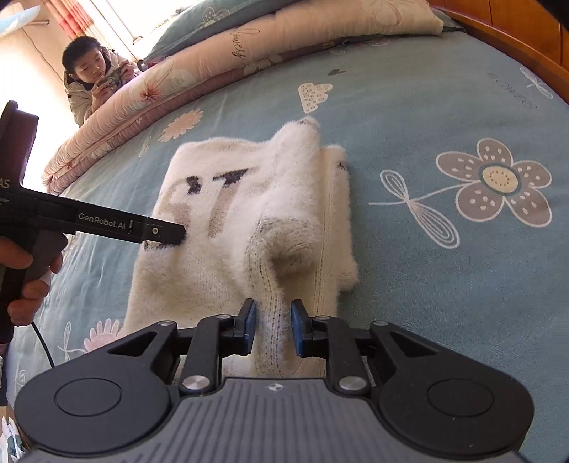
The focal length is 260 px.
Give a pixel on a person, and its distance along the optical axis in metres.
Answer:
(95, 78), 0.806 metres

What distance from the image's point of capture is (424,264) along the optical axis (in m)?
0.21

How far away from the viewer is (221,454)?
0.04 meters

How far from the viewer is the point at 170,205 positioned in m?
0.22

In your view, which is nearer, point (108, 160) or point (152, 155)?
point (152, 155)

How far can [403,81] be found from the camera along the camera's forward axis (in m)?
0.37

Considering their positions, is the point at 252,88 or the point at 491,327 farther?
the point at 252,88

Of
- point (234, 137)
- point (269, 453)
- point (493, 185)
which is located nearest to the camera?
point (269, 453)

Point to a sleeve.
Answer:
[274, 270]

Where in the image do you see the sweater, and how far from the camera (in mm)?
[199, 278], 180 mm

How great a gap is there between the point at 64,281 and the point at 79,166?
0.71 meters

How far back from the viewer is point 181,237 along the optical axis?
0.19 metres

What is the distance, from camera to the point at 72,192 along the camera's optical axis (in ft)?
2.83

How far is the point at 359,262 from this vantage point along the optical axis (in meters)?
0.24

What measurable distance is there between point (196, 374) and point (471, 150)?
0.36 meters

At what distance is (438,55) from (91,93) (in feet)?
4.36

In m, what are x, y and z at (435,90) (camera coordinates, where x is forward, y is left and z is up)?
(0.328, -0.269, 0.259)

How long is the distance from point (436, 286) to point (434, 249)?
3.7 cm

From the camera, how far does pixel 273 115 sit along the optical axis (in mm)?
452

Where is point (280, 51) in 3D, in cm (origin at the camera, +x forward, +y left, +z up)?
(58.7, -1.7, 53.3)
